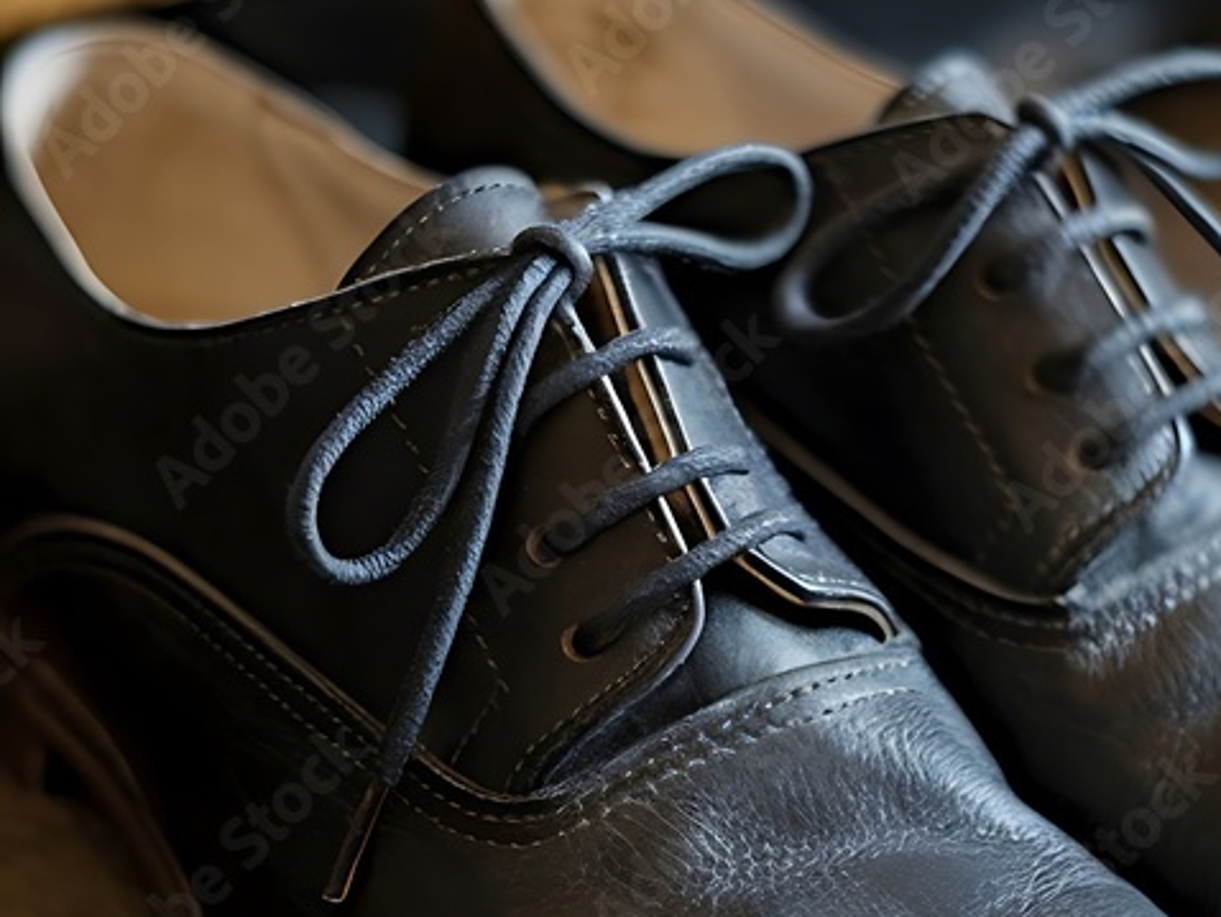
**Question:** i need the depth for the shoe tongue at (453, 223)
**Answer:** 0.681 meters.

